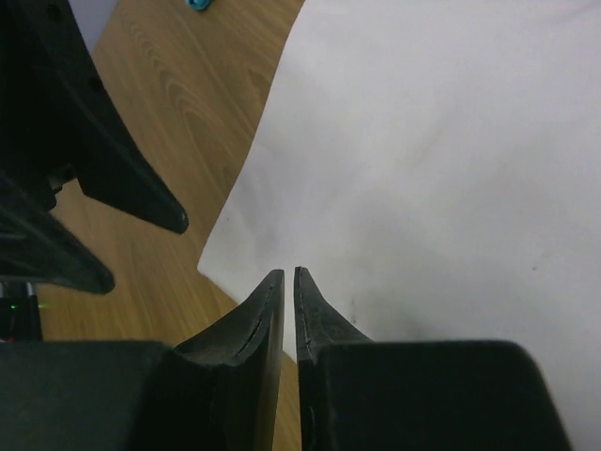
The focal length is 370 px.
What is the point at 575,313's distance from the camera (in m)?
0.15

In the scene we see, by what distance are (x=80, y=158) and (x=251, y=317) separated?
0.515 feet

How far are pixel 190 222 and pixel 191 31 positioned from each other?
0.700 feet

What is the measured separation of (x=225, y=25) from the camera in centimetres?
35.8

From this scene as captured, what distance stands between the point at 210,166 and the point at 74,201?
291 mm

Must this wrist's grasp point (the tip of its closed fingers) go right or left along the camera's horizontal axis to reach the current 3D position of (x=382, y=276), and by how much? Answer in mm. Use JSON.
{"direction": "right", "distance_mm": 49}

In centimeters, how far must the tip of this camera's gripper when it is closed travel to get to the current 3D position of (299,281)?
2.4

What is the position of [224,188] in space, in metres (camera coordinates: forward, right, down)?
(0.319, -0.066, -0.034)

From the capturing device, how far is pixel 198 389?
0.04 m

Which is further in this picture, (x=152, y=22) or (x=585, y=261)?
(x=152, y=22)

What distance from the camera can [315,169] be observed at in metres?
0.24

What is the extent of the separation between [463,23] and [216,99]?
0.22 meters

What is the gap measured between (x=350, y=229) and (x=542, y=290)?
10.1 cm

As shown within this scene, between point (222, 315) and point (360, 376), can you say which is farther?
point (222, 315)

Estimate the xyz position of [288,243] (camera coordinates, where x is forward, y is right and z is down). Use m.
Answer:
(0.249, -0.009, 0.010)

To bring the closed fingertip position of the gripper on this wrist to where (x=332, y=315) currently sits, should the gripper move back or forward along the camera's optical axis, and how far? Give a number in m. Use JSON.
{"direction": "back", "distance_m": 0.054}

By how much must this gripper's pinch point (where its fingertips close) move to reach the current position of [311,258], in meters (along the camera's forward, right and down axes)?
(0.086, 0.011, 0.000)

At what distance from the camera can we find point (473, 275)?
18.1cm

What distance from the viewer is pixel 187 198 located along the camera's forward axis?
350 millimetres

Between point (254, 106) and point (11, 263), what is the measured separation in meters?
0.21

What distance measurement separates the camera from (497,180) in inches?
7.33

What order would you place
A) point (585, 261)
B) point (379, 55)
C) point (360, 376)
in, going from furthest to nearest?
1. point (379, 55)
2. point (585, 261)
3. point (360, 376)

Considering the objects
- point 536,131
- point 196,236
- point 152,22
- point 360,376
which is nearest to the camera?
point 360,376

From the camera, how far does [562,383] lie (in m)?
0.16

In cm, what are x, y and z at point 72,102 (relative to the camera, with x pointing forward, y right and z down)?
(17.3, -10.8, -5.9)

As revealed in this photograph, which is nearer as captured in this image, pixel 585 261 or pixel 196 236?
pixel 585 261

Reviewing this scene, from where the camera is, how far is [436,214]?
19.9 cm
